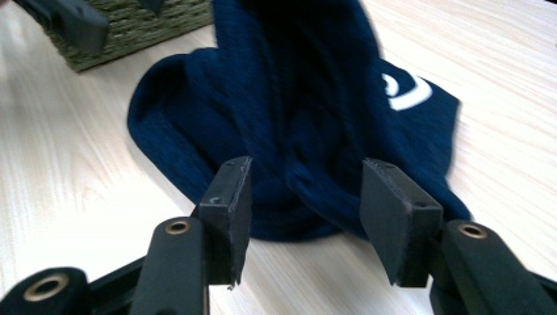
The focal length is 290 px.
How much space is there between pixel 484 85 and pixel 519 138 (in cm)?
6.3

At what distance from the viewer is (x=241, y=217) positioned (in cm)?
8.1

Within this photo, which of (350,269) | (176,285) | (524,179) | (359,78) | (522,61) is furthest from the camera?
(522,61)

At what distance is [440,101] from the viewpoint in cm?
21.1

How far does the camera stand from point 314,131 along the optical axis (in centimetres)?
16.2

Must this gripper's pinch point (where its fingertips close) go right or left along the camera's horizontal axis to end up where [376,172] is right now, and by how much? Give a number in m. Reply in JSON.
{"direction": "right", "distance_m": 0.022}

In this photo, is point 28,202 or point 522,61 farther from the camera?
point 522,61

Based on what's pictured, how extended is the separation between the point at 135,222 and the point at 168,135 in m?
0.07

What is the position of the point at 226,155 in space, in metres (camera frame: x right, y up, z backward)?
(-0.037, 0.001, -0.208)

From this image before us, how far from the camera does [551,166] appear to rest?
0.20 meters

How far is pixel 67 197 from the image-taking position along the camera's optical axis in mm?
201

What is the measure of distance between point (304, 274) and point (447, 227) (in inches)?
4.52

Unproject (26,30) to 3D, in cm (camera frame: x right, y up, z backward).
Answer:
(-30.0, 15.1, -34.0)

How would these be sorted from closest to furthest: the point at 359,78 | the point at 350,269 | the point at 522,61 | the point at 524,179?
1. the point at 359,78
2. the point at 350,269
3. the point at 524,179
4. the point at 522,61

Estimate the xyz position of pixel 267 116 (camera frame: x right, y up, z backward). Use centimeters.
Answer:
(-0.5, 1.9, -13.5)

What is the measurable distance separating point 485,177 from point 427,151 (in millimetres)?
55

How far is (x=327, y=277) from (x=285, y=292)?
2.6 cm

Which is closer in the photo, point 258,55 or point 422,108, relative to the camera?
point 258,55

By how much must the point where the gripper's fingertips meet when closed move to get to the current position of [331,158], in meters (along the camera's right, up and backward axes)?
(0.022, 0.006, -0.050)

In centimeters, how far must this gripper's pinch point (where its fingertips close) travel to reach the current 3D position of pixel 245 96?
4.7

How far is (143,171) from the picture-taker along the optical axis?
0.695ft

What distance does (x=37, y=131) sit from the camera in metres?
0.24

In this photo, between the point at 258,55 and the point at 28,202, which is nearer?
the point at 258,55

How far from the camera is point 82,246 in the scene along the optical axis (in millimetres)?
180

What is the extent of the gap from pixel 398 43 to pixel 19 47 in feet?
1.37

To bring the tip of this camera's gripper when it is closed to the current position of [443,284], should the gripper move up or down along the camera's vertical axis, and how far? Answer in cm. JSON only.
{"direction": "down", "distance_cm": 2.3}

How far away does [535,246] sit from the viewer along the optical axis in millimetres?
171
